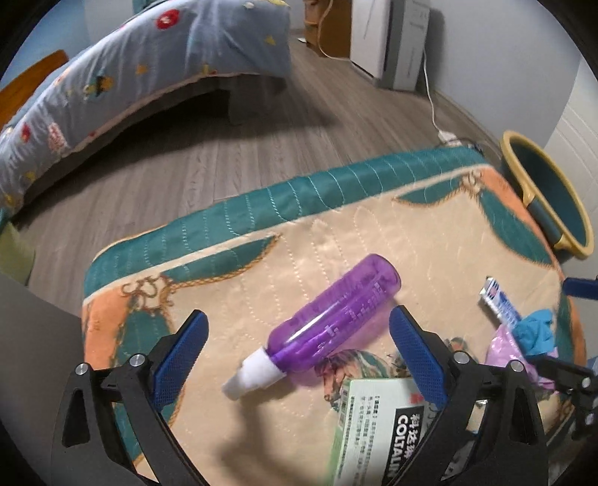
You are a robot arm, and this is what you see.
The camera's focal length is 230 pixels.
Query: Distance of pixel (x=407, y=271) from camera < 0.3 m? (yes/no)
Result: yes
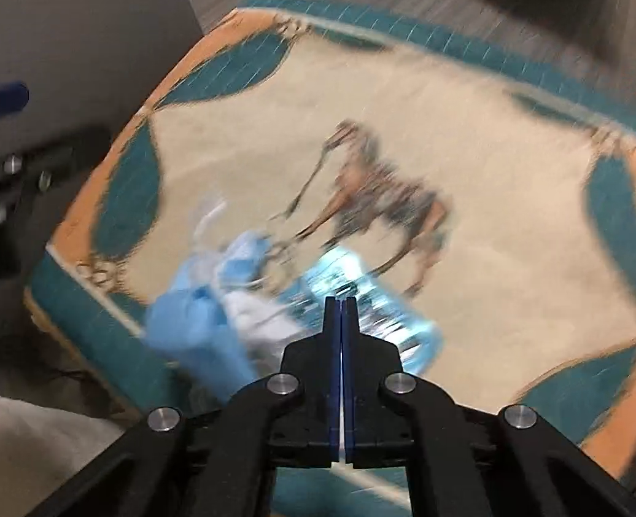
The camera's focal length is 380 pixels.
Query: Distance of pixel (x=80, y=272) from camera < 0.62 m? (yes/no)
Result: yes
